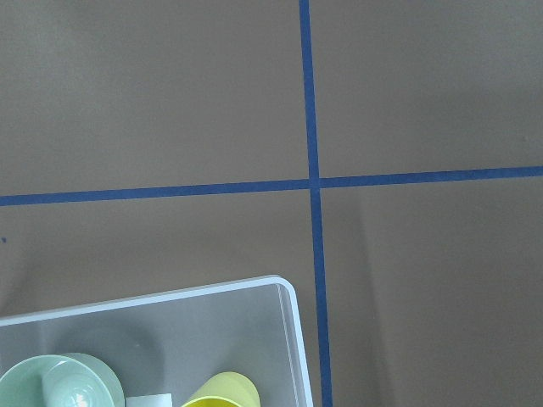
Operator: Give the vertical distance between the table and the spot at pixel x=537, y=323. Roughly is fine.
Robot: 0.00 m
